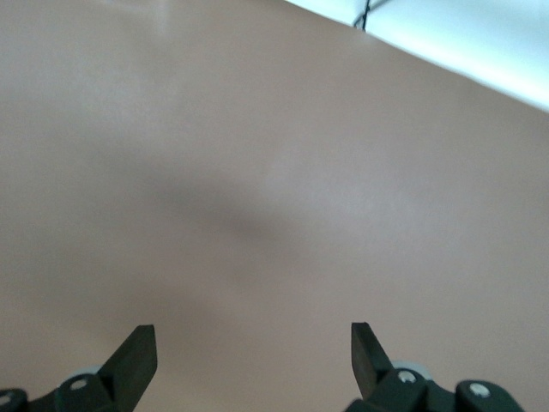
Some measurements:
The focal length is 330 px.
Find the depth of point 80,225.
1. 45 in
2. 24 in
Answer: 2.
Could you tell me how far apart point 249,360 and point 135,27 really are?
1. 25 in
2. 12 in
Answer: 1.
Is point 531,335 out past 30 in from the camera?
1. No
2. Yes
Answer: 1.
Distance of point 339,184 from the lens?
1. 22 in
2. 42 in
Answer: 1.
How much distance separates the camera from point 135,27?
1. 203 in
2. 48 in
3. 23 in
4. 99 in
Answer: 3.
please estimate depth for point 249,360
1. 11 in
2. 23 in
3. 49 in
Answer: 2.
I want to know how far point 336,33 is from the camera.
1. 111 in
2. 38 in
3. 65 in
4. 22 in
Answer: 4.
